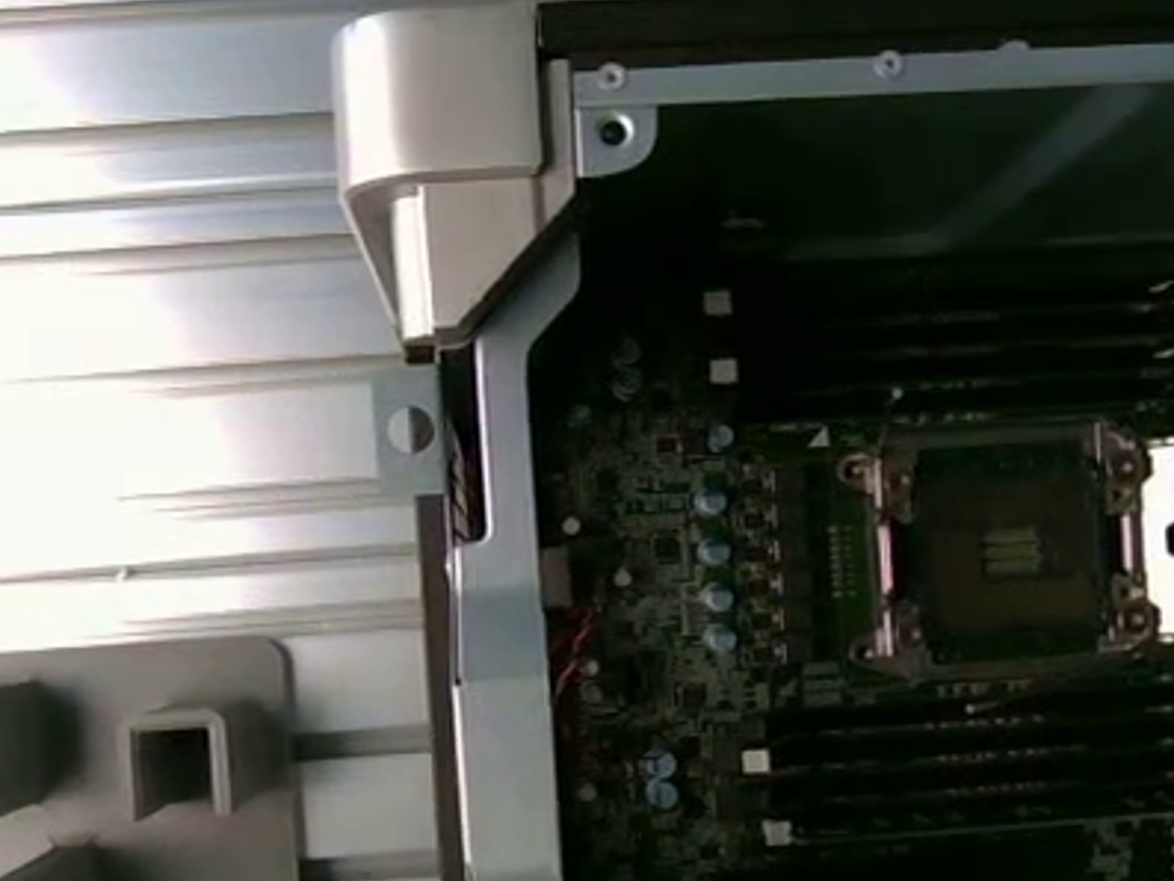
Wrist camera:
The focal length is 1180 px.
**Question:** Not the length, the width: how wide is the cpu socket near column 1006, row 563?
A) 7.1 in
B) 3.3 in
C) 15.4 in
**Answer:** B)

